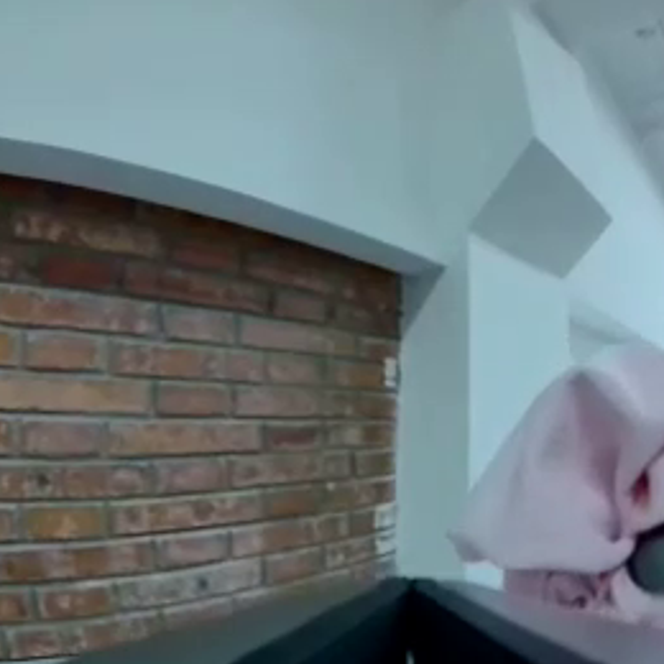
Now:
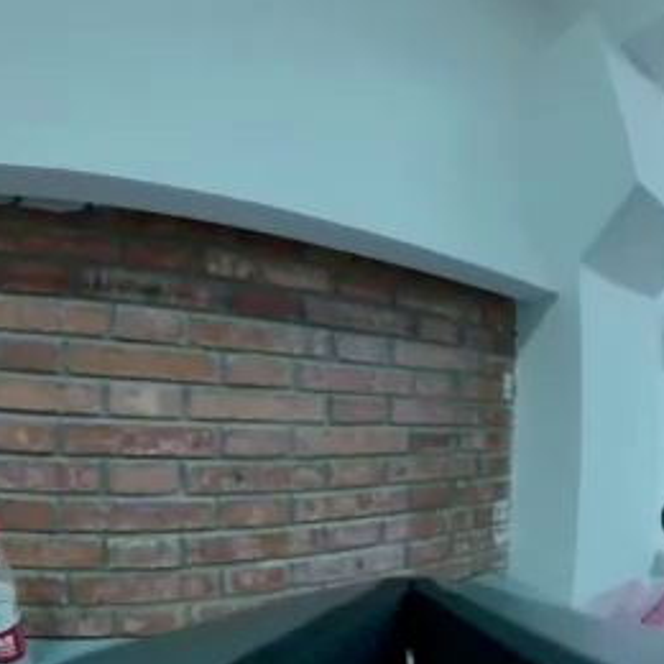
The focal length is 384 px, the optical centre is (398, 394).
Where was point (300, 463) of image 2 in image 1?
[117, 464]
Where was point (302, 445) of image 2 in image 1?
[119, 442]
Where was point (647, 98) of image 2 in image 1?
[558, 62]
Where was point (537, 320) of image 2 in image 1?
[424, 297]
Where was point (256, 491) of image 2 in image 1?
[65, 497]
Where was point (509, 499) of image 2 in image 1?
[393, 502]
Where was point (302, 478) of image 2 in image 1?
[121, 482]
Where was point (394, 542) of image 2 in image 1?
[246, 557]
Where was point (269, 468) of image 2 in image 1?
[79, 470]
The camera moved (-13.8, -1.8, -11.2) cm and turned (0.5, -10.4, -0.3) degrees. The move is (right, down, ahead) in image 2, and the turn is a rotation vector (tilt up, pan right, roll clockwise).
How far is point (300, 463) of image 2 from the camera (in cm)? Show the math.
Same point in image 1: (117, 464)
Lens distortion: too large to triangulate
Depth ≈ 65.3 cm
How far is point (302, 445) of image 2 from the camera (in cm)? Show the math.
Same point in image 1: (119, 442)
Lens distortion: too large to triangulate
Depth ≈ 65.6 cm
